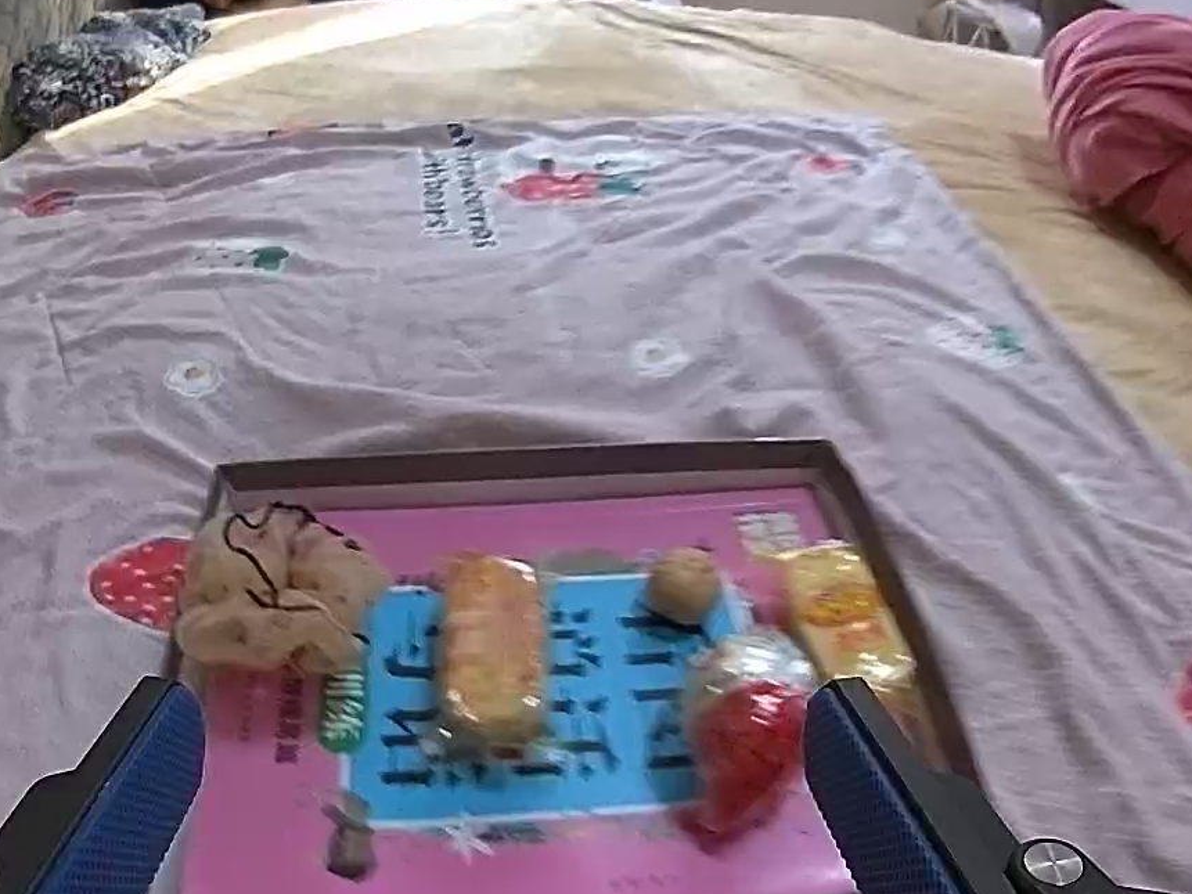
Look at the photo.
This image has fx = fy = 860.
1. Camera stays still; the yellow snack packet moves. Right or left to be horizontally centred?
A) right
B) left
B
2. In the camera image, is the red wrapped sweet up or down from the beige scrunchie?
A) up
B) down
B
3. Keeping the beige scrunchie where it is, which way must the wrapped bread snack be moved to reach it, right or left?
A) left
B) right
A
4. For the red wrapped sweet to end up at the shallow pink-bottomed box tray located at column 526, row 462, does it shift right or left?
A) left
B) right
A
